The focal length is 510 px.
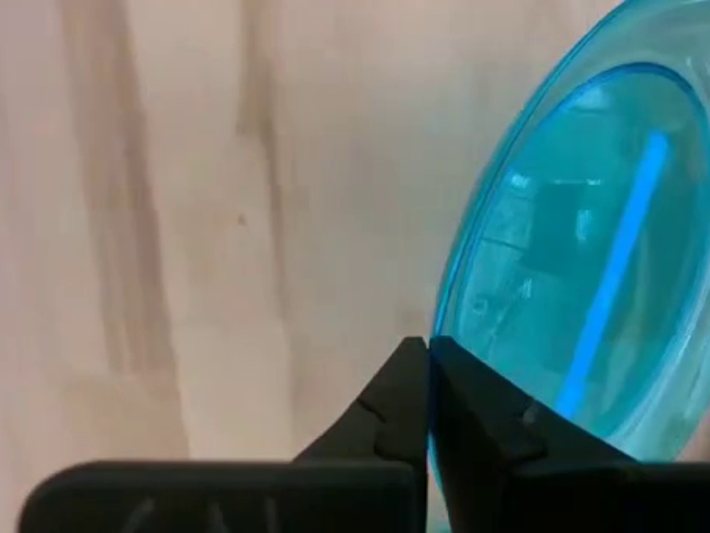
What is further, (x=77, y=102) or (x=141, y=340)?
(x=141, y=340)

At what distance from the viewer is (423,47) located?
0.18 m

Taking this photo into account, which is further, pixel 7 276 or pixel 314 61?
pixel 7 276

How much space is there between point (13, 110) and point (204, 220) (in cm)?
7.4

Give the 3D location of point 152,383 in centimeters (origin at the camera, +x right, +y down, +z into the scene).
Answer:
(-8.8, 5.1, 22.6)

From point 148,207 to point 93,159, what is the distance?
0.03m

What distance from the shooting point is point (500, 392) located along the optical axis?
0.251 ft

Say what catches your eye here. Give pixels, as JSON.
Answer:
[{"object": "cyan plate", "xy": [621, 220]}]

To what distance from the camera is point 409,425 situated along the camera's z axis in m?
0.07

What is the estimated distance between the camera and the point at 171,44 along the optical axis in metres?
0.18

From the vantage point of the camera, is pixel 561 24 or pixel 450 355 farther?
pixel 561 24

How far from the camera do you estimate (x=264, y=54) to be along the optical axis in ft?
0.59

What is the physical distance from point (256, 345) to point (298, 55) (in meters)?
0.12

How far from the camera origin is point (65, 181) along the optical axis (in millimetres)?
191

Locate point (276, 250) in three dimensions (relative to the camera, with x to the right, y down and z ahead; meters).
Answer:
(-0.031, -0.006, 0.204)

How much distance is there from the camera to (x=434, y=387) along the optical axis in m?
0.09

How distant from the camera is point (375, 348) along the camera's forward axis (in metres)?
0.22
